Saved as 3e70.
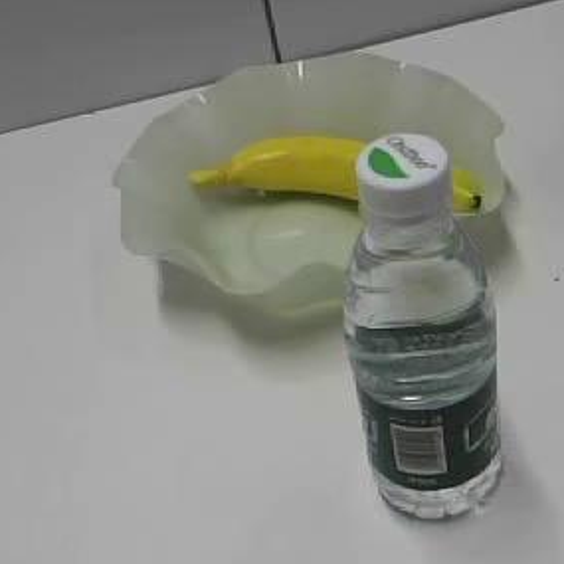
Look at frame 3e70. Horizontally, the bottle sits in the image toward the right.
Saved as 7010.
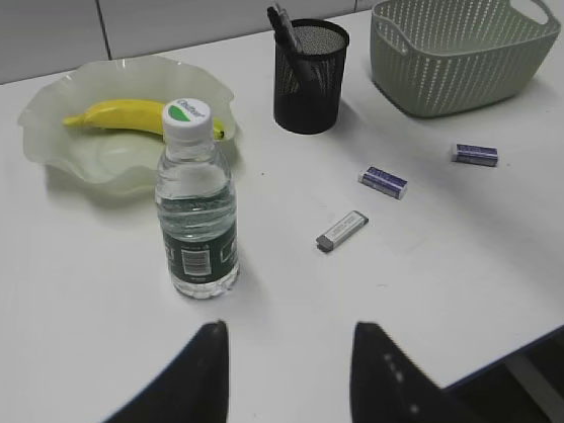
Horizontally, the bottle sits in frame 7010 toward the left.
